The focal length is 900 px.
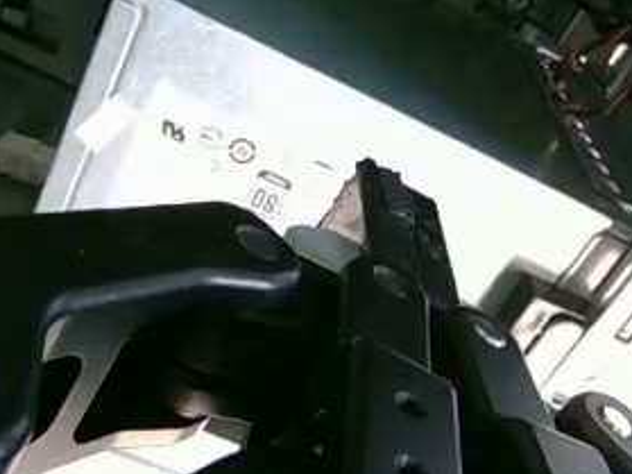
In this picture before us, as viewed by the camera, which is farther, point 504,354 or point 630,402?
point 630,402

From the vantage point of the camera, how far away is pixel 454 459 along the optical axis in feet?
0.290

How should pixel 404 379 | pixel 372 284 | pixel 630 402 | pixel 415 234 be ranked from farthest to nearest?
pixel 630 402 > pixel 415 234 > pixel 372 284 > pixel 404 379

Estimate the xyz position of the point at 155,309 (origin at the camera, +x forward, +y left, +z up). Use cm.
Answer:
(10.5, 1.9, -0.9)

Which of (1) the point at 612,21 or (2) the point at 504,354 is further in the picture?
(1) the point at 612,21

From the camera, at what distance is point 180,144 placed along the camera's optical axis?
21.9 centimetres

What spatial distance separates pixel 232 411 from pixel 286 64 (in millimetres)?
111

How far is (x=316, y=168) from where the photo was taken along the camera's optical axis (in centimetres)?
22.1

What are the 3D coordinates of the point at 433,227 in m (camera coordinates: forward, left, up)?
(0.157, -0.021, 0.001)

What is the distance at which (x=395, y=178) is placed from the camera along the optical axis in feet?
0.553

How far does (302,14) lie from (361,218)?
0.369 feet

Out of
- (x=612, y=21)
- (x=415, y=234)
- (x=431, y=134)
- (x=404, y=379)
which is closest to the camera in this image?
(x=404, y=379)

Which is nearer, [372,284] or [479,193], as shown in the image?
[372,284]

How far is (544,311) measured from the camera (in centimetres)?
22.7

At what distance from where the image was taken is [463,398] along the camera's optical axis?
0.112 meters

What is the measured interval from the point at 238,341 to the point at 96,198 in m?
0.124

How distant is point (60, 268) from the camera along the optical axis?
9.6 centimetres

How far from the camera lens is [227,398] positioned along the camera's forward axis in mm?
116

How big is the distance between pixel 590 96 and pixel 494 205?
107mm

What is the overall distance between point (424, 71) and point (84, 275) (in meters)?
0.172

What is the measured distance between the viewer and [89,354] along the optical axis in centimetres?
9.9

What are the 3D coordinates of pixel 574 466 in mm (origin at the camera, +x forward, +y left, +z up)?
(98, -28, -25)
